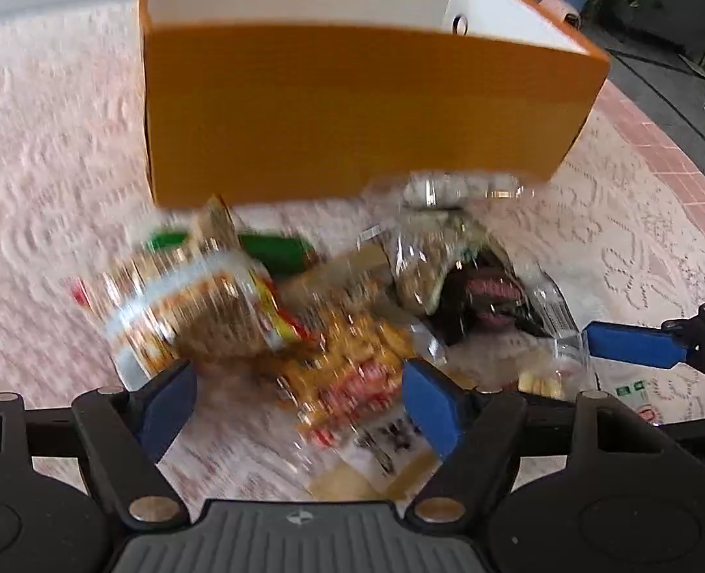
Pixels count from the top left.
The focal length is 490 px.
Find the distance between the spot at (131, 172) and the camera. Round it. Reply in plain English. The camera sees the spot at (131, 172) at a depth of 0.27 m.
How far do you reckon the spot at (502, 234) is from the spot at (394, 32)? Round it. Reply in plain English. The direct distance between the spot at (502, 234) and the spot at (394, 32) works out to 0.16 m.
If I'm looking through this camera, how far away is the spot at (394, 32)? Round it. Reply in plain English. The distance between the lens and the spot at (394, 32) is 0.21 m.
